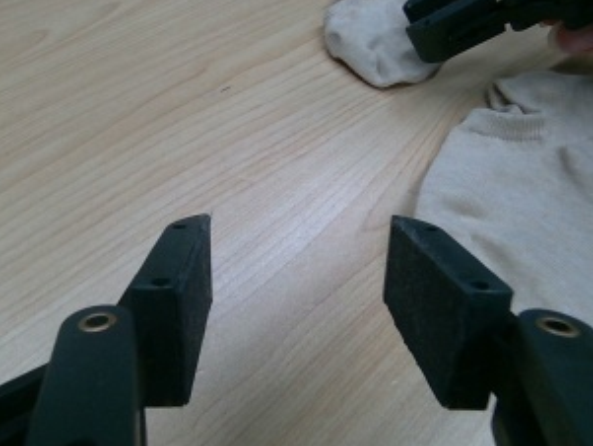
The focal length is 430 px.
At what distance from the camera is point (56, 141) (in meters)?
0.19

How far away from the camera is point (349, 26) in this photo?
24.8 centimetres

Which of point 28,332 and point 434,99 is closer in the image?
point 28,332

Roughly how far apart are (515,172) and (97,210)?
184 mm

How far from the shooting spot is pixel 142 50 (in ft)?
0.78

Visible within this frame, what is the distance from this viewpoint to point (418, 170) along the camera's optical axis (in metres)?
0.20

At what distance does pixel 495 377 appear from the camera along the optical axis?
7.4cm

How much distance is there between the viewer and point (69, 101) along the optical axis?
0.681ft

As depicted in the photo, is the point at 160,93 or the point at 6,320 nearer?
the point at 6,320

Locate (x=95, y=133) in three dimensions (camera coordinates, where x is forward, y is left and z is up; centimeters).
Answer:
(19.7, 9.6, 4.3)

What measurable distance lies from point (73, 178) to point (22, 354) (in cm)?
7.8

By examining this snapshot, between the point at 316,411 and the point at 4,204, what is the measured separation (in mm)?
148

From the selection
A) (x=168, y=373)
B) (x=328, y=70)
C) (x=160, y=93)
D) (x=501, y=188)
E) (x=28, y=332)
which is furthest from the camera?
(x=328, y=70)

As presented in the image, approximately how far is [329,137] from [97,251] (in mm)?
118

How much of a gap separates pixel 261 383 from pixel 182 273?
2.98 inches

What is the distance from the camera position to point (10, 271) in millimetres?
151

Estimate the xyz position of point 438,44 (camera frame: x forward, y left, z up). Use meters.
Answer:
(0.219, -0.070, 0.089)

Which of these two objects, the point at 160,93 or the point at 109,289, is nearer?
the point at 109,289

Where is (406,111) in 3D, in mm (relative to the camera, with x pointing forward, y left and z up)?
(226, -56, 57)

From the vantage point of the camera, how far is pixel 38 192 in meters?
0.17

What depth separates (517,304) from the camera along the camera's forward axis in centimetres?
16.1

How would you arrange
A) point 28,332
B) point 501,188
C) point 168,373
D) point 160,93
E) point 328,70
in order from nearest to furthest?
point 168,373
point 28,332
point 501,188
point 160,93
point 328,70

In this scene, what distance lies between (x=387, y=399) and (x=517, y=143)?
139 millimetres
